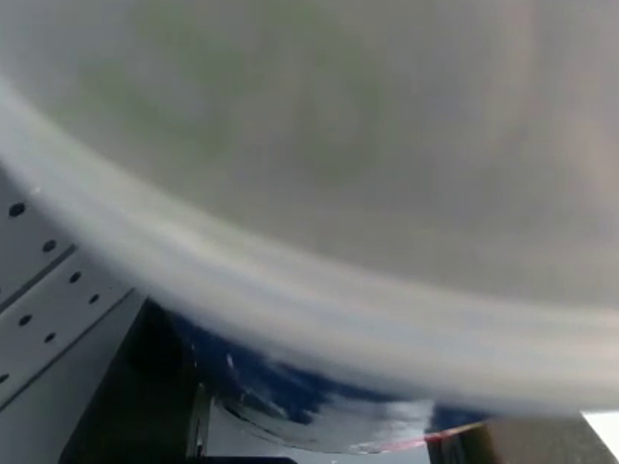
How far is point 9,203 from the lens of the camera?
0.457 feet

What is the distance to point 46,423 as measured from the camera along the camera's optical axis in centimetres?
19.6

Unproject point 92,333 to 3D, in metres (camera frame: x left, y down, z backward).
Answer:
(0.098, 0.046, -0.215)

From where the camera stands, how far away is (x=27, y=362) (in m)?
0.192

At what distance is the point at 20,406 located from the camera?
19.7cm

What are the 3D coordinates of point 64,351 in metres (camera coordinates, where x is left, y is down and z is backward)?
(0.109, 0.053, -0.210)

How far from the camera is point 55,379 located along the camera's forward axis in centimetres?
20.4

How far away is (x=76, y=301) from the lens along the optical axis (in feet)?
0.639

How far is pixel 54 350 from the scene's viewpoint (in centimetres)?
20.2

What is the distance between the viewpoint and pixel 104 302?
21.3 cm

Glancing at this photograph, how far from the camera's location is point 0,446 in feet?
0.620
